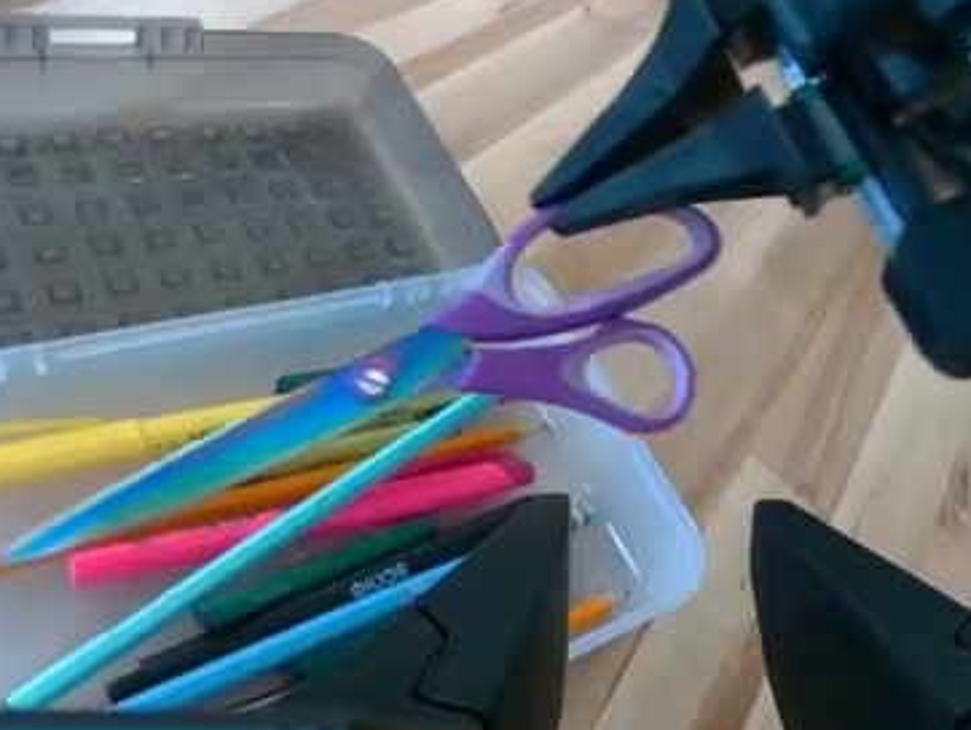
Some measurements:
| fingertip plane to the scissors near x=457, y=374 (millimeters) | 126 |
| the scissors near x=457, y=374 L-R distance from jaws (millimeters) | 48 to the left |
